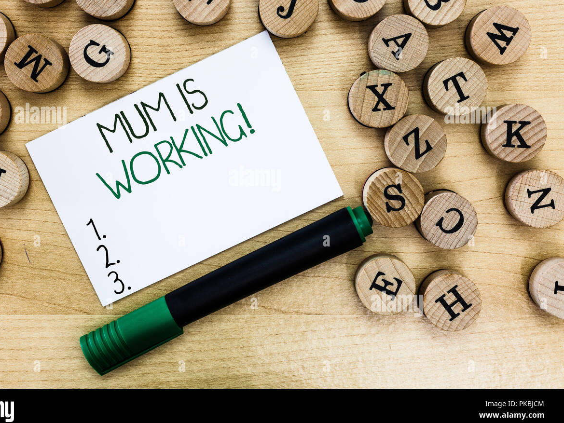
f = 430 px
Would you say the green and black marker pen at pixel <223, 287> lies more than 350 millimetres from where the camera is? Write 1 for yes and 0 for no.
0

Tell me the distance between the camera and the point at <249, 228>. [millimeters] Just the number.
175

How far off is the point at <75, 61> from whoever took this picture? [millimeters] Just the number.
167

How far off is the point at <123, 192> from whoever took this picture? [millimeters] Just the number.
177

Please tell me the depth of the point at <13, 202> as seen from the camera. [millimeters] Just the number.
171

